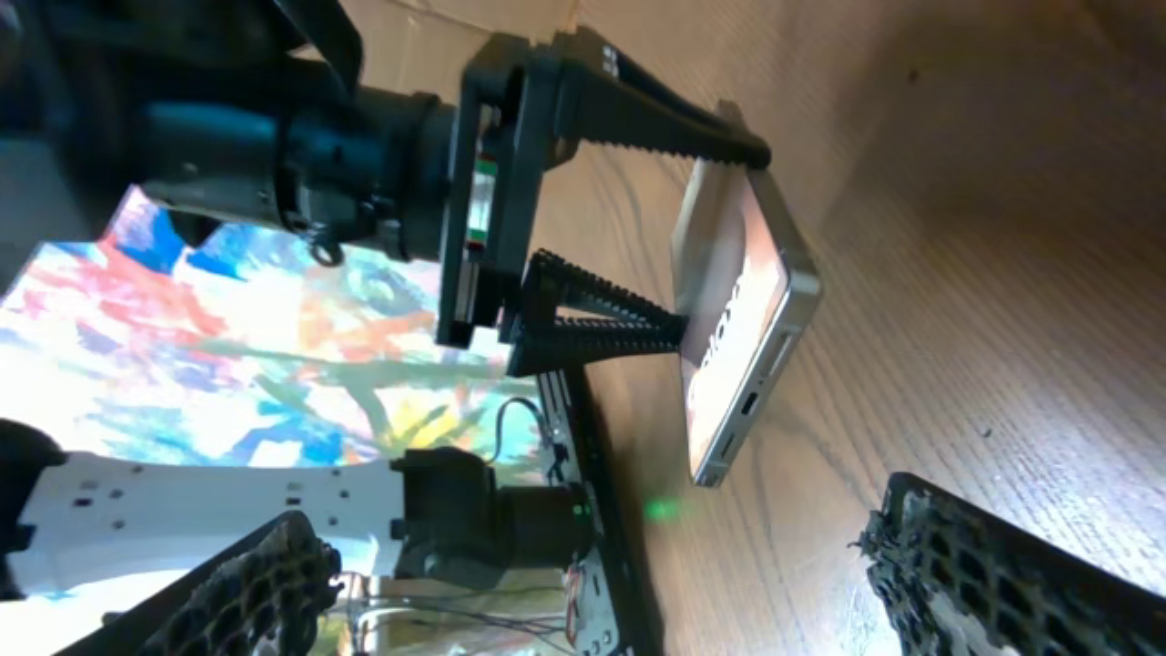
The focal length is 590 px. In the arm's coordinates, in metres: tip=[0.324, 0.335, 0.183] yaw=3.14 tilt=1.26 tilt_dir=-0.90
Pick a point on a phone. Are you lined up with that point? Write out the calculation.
Phone: pixel (747, 288)
Spot straight below the gripper: (1162, 564)
Gap right in the picture ≈ -0.025 m
Gap up in the picture ≈ 0.074 m
Picture right, in the arm's axes = (cos(yaw), sin(yaw)) = (cos(3.14), sin(3.14)) = (-1.000, 0.002)
Picture up, in the arm's axes = (-sin(yaw), cos(yaw)) = (-0.002, -1.000)
Move = gap right × picture right + gap up × picture up = -0.025 × (-1.000, 0.002) + 0.074 × (-0.002, -1.000) = (0.025, -0.074) m
Target = tip + move = (0.324, 0.335) + (0.025, -0.074) = (0.349, 0.261) m
Distance to move = √(0.025² + (-0.074)²) = 0.078 m
Lined up (within 0.02 m)? 0.078 ≥ 0.02, so no
